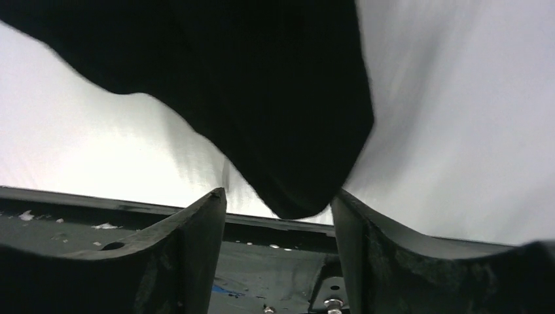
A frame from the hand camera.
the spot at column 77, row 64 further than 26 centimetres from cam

no

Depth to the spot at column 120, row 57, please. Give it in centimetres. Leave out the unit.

11.3

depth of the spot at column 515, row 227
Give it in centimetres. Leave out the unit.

16.2

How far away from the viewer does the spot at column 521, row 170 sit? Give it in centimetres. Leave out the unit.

13.8

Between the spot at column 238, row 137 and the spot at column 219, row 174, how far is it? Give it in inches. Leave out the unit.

1.3

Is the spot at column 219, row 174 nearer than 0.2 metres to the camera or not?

yes

